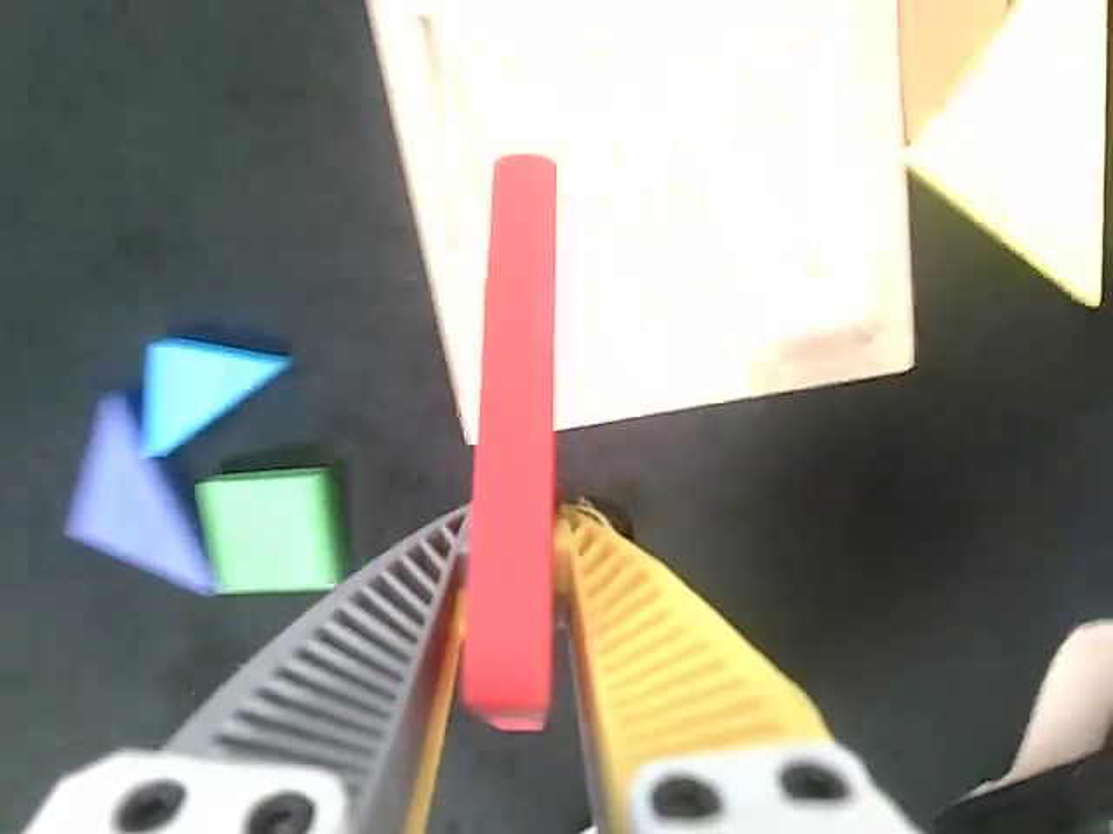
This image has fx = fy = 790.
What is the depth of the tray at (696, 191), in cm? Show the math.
Actual size ≈ 12.1 cm
Opposite edges: (416, 221), (905, 195)
Size in pixels = √((905 - 416)² + (221 - 195)²) = 490 px
Depth = focal length · actual size / size in pixels = 790 · 12.1 / 490 = 19.5 cm
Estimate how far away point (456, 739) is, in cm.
26.0
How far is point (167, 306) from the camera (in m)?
0.216
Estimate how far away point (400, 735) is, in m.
0.083
